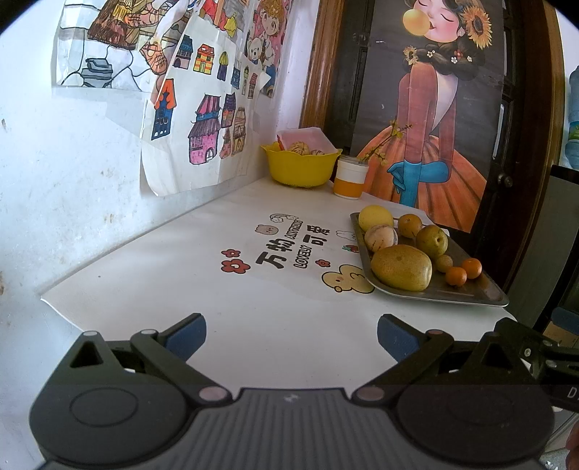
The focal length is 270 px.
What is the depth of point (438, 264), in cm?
34.3
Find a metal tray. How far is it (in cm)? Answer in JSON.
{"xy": [481, 291], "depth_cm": 29.7}
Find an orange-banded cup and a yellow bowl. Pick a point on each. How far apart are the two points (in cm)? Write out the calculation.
Orange-banded cup: pixel (350, 175), depth ≈ 64.9 cm
Yellow bowl: pixel (292, 169), depth ≈ 63.4 cm
Difference across the image ≈ 14.8 cm
Depth difference = 64.9 - 63.4 = 1.5 cm
Distance = √(difference across the image² + depth difference²) = √(14.8² + 1.5²) = 14.9 cm
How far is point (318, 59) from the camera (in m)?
0.658
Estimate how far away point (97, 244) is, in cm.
23.0
